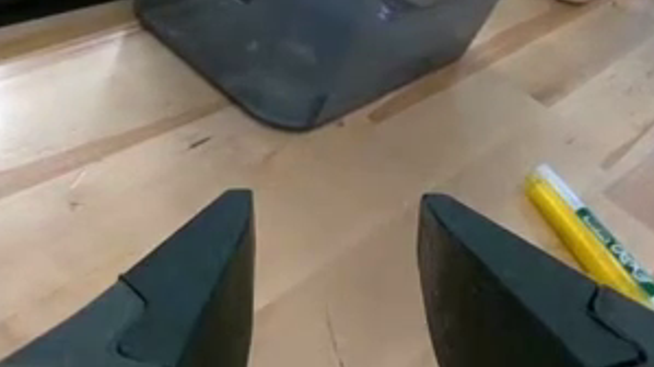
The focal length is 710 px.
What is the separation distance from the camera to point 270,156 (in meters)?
0.31

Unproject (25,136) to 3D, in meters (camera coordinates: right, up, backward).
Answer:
(-0.120, 0.019, -0.275)

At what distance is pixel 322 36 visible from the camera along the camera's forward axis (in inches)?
11.41

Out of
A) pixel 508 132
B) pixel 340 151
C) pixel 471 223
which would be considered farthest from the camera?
pixel 508 132

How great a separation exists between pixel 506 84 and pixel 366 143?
12.5cm

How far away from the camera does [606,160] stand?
0.39m

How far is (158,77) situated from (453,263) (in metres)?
0.26

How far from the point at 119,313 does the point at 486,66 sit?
0.39 m

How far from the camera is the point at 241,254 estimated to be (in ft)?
0.28

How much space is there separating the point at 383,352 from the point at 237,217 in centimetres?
17.0

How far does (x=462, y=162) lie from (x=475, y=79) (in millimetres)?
85

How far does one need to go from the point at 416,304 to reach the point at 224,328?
202 mm

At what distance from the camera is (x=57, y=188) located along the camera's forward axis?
262 millimetres

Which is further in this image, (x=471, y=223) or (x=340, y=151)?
(x=340, y=151)

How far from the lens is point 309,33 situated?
0.29m

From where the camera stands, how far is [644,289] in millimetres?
305

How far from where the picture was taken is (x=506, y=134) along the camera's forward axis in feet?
1.24

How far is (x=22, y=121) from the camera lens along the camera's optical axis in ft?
0.92

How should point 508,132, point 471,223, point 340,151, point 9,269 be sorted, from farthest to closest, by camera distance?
point 508,132 → point 340,151 → point 9,269 → point 471,223

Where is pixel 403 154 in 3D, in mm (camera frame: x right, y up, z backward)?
(36, 15, -341)

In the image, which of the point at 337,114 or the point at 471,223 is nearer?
the point at 471,223

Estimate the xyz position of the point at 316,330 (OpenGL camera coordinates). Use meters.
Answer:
(-0.004, -0.050, -0.251)

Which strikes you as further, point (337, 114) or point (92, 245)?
point (337, 114)
